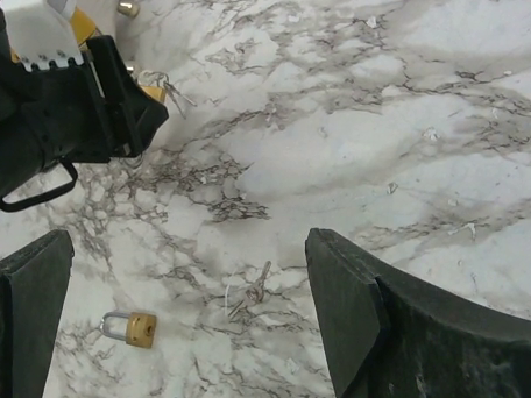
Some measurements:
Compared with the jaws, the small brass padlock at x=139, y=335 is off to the left.
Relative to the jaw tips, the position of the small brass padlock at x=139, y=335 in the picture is lower.
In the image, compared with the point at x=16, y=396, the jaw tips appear higher.
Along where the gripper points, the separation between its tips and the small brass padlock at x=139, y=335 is 0.077 m.
